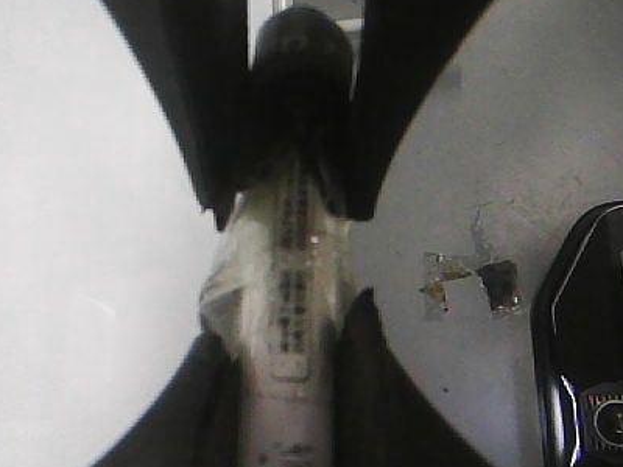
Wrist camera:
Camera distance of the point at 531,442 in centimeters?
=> about 104.5 centimeters
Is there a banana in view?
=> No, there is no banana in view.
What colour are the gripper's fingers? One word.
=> Black
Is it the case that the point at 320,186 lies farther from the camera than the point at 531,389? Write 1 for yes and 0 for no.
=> 0
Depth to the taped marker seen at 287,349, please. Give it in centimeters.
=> about 11.5 centimeters
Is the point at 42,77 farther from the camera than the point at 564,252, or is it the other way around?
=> the point at 564,252
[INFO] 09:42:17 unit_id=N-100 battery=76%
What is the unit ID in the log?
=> The unit ID is N-100.
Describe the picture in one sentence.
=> Dark gripper fingers surround a pale, pen-like object with a dark end and clear wrapping, above a light grey surface with scraps of tape and a shiny black object at the right.
